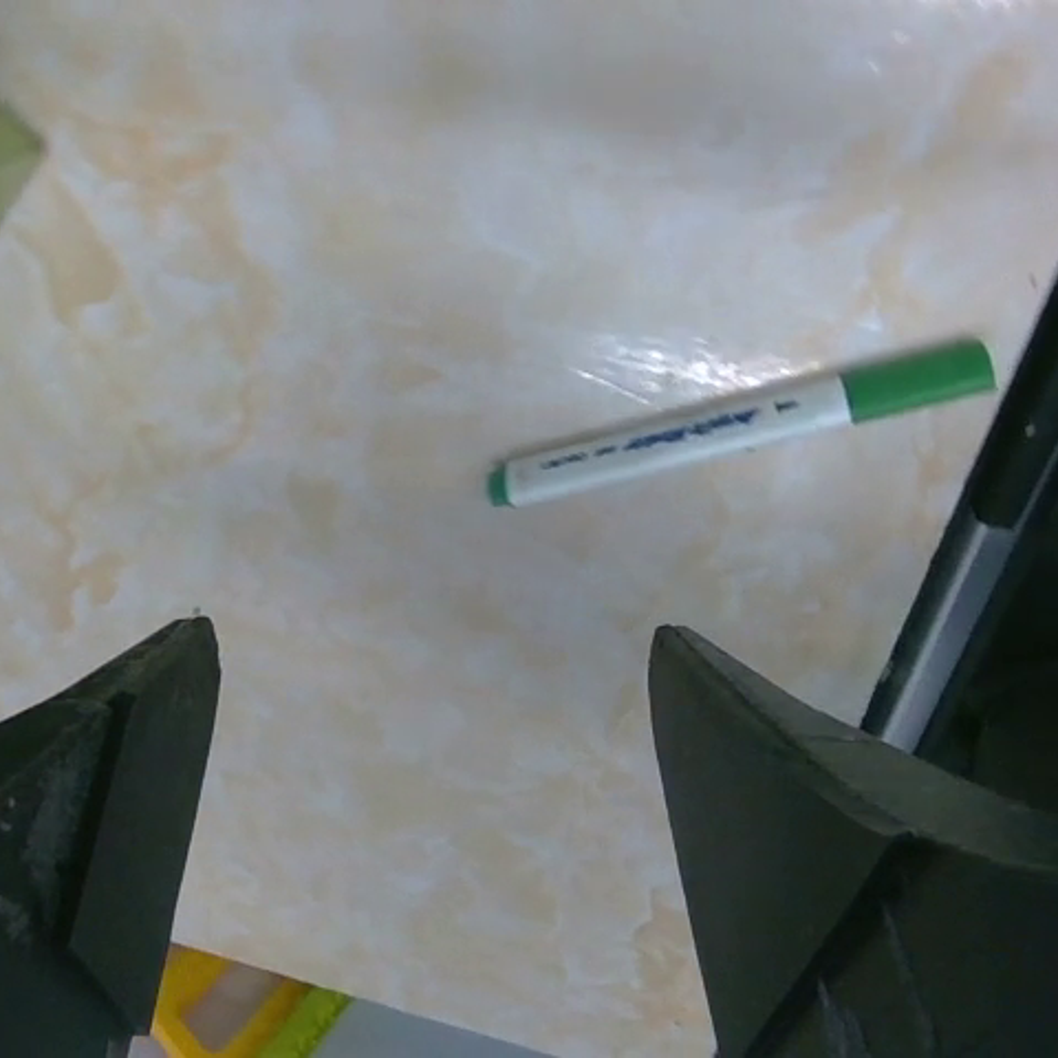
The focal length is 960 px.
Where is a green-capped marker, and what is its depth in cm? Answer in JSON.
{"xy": [743, 424], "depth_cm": 23.1}
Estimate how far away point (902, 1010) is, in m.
0.07
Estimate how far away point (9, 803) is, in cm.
8.0
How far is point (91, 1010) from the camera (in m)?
0.10
